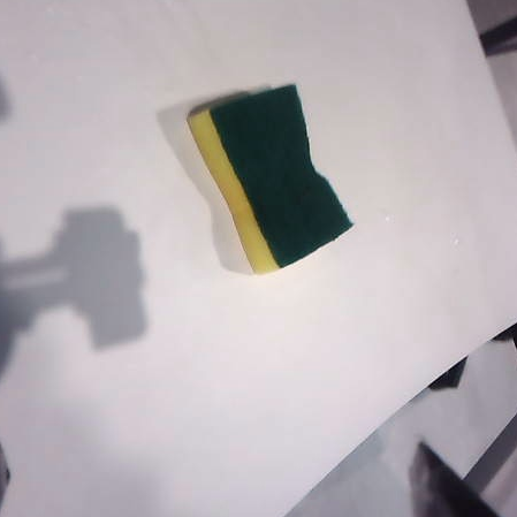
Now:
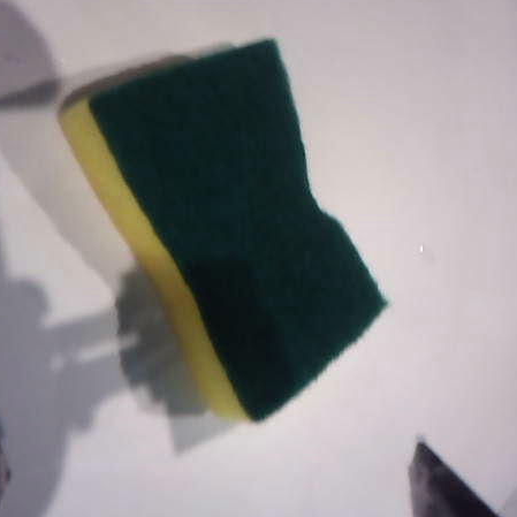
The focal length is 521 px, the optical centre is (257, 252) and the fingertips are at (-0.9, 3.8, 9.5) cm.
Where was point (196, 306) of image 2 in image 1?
[251, 210]
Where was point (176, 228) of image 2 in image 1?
[244, 171]
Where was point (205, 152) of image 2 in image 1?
[258, 138]
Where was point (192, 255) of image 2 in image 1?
[250, 187]
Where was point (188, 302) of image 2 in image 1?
[247, 211]
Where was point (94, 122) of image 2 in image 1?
[209, 120]
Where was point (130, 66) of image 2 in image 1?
[219, 96]
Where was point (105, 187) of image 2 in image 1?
[209, 154]
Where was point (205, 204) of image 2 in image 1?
[257, 163]
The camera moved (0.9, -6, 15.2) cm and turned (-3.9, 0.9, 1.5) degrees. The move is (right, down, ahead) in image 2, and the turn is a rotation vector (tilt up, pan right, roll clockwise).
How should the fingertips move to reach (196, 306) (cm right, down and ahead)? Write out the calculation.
Match in image 1: (251, 210)
Lens distortion: small
With the camera's turn undone = (251, 210) rotated by (3.9, -0.9, -1.5) degrees = (241, 174)
Shift in y = 174 - 306 = -132 px
Pixels from centre = 174 - 252 = -78 px
Depth = (focal length * move down - pixels from centre * move ahead) / shift = (521 * (-6) - (-78) * 15.2) / (-132) = (-3126 - (-1185.6)) / (-132) = -1940.4 / (-132) = 14.7 cm
Right of the camera = (x - centre x) * depth / focal length = (196 - 257) * 14.7 / 521 = -1.7 cm
Down from the camera = (y - centre y) * depth / focal length = (306 - 252) * 14.7 / 521 = 1.5 cm
From the fingertips = (right, down, depth) - fingertips = (-1.7, 1.5, 14.7) - (-0.9, 3.8, 9.5) = (-0.8, -2.3, 5.2) cm
If I closed now, would that point be between the fingertips? no
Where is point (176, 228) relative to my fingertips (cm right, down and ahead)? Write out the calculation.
Match in image 1: (244, 171)
Lens distortion: small
With the camera's turn undone = (244, 171) rotated by (3.9, -0.9, -1.5) degrees = (233, 135)
Shift in y = 135 - 228 = -93 px
Pixels from centre = 135 - 252 = -117 px
Depth = (focal length * move down - pixels from centre * move ahead) / shift = (521 * (-6) - (-117) * 15.2) / (-93) = (-3126 - (-1778.4)) / (-93) = -1347.6 / (-93) = 14.5 cm
Right of the camera = (x - centre x) * depth / focal length = (176 - 257) * 14.5 / 521 = -2.3 cm
Down from the camera = (y - centre y) * depth / focal length = (228 - 252) * 14.5 / 521 = -0.7 cm
From the fingertips = (right, down, depth) - fingertips = (-2.3, -0.7, 14.5) - (-0.9, 3.8, 9.5) = (-1.4, -4.5, 5.0) cm
If I closed now, would that point be between the fingertips? no
